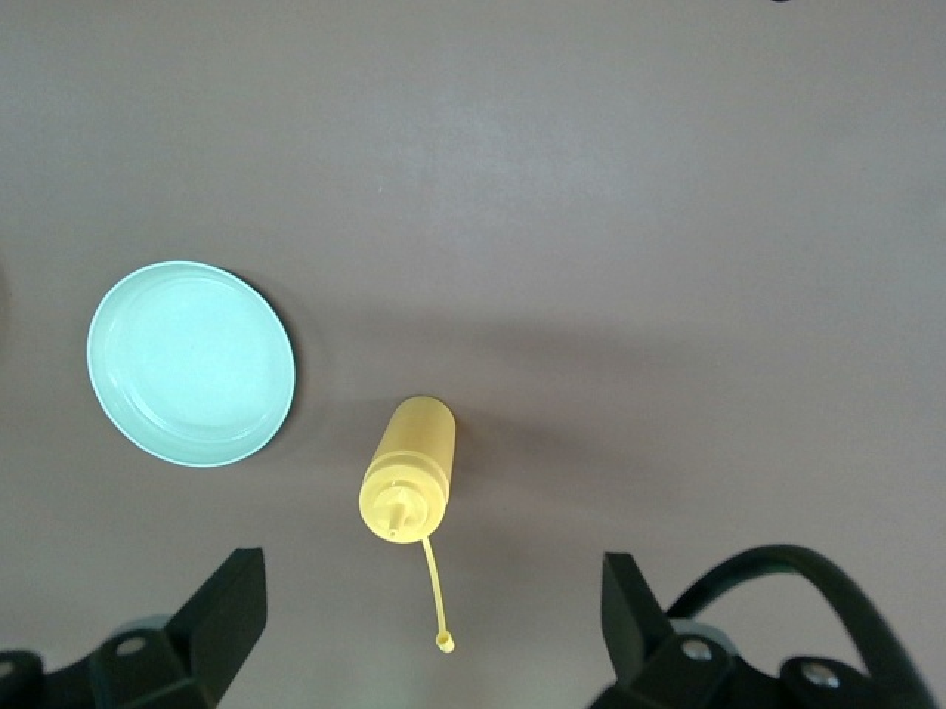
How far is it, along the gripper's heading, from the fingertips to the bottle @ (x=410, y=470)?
24.6 centimeters in the pointing direction.
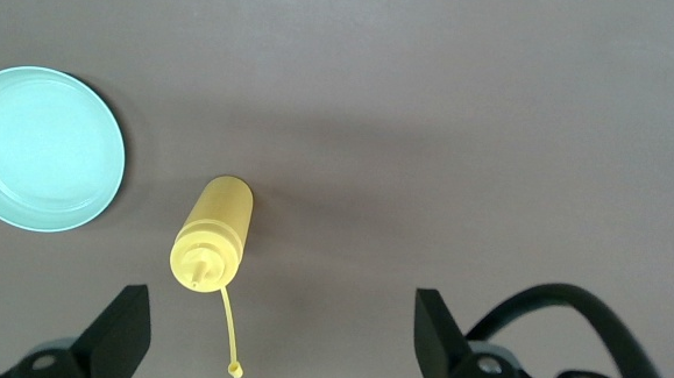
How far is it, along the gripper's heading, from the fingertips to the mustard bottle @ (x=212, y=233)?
24.3 centimeters in the pointing direction.
